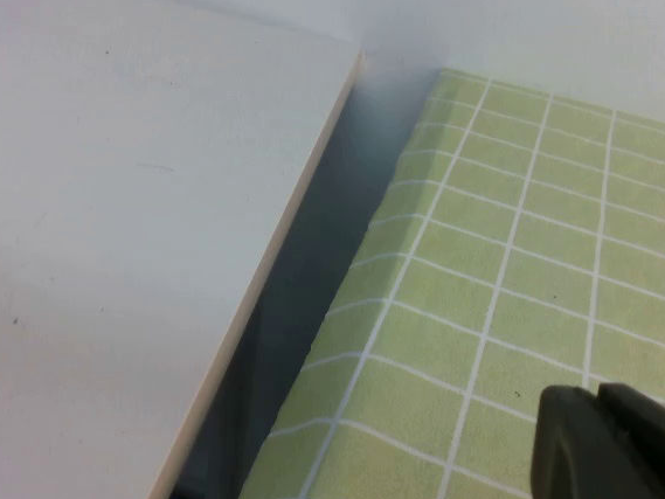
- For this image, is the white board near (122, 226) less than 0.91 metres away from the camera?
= Yes
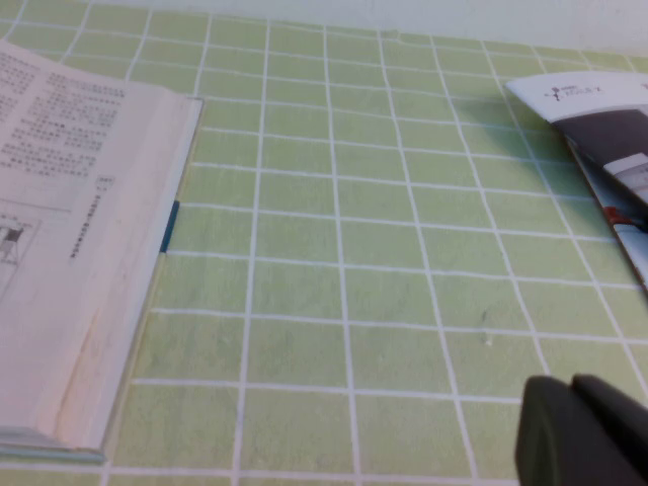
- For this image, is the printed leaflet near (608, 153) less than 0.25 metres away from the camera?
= No
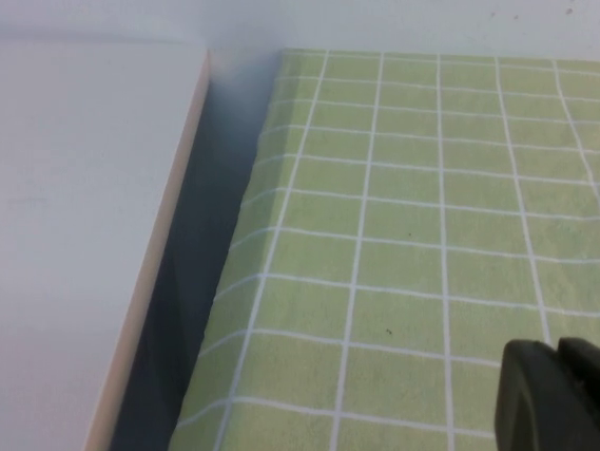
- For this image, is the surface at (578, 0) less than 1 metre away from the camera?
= Yes
